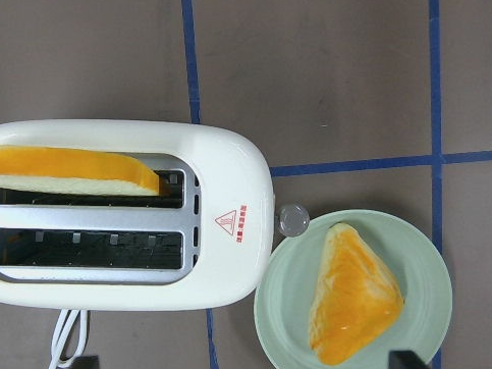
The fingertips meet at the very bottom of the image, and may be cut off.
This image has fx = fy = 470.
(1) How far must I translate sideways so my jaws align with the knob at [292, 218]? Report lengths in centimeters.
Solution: right by 5.0
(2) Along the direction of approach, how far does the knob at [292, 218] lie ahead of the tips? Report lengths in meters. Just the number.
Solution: 0.180
